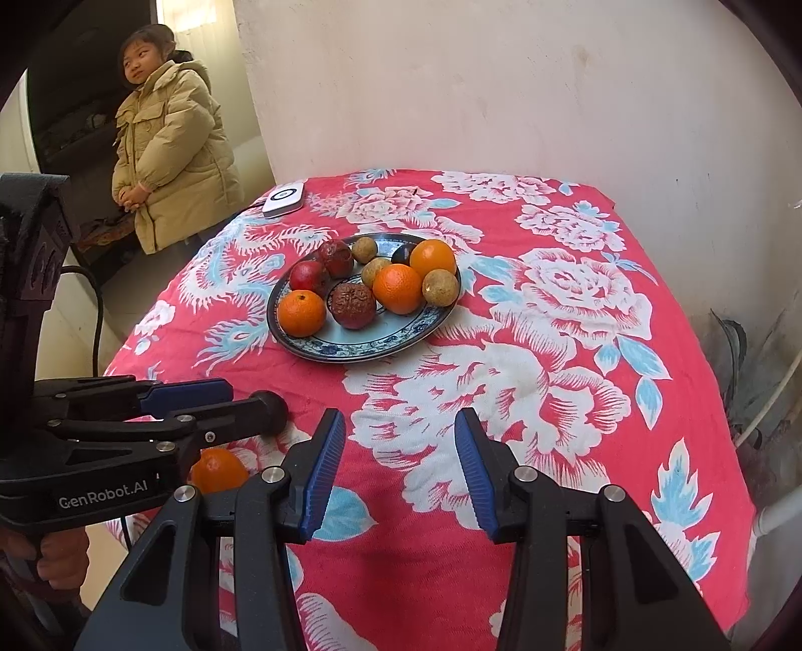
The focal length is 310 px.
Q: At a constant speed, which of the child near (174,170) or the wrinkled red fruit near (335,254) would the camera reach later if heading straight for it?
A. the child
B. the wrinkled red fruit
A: A
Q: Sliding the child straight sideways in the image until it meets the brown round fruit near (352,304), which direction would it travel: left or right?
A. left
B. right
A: B
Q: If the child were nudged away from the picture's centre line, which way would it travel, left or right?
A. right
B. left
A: B
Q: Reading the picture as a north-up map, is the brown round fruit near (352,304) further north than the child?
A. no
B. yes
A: A
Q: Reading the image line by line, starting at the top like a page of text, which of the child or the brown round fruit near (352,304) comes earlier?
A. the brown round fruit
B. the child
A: B
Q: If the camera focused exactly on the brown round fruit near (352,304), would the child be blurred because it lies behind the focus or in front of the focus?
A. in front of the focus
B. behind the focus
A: B
